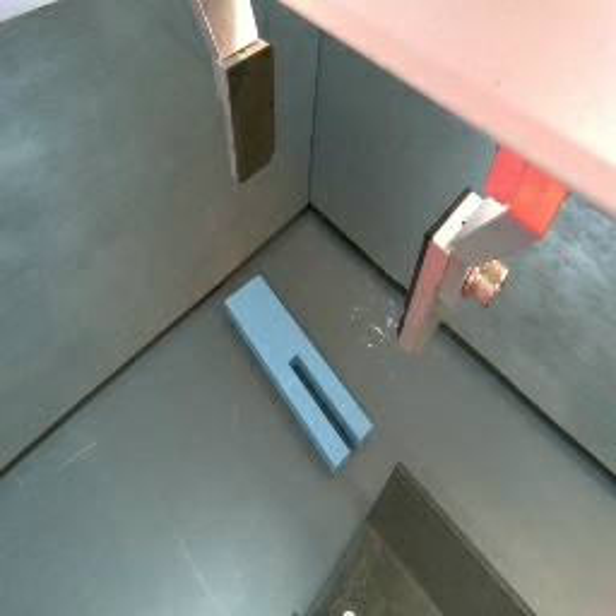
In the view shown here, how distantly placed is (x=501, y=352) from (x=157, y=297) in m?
0.30

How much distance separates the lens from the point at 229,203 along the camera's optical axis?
14.29 inches

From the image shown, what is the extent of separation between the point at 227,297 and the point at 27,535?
0.20 m

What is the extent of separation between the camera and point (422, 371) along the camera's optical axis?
1.072ft

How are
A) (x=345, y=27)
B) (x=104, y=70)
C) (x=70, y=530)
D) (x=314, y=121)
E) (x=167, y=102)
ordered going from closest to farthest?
(x=345, y=27)
(x=70, y=530)
(x=104, y=70)
(x=167, y=102)
(x=314, y=121)

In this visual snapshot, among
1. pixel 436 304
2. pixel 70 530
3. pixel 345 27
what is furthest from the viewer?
pixel 70 530

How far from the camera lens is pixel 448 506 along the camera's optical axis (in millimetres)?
275

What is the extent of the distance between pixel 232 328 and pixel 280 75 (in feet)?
0.66

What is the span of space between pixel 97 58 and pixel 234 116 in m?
0.22

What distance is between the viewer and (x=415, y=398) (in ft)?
1.03

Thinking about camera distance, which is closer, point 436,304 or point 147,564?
point 436,304

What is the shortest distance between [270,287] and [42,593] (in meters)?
0.24

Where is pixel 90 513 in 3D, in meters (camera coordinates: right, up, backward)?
(-0.153, -0.111, -0.271)

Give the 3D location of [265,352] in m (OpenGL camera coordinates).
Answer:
(-0.029, -0.026, -0.318)

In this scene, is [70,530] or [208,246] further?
[208,246]

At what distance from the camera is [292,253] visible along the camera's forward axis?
1.277ft

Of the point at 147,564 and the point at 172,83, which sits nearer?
the point at 147,564

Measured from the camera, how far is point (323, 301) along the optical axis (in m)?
0.36

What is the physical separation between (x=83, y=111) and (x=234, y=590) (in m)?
0.29

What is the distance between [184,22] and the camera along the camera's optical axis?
33.2cm

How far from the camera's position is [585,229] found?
0.946 ft

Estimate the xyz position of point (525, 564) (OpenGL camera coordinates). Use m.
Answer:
(0.155, -0.132, -0.258)

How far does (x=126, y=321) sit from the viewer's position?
31.9 cm
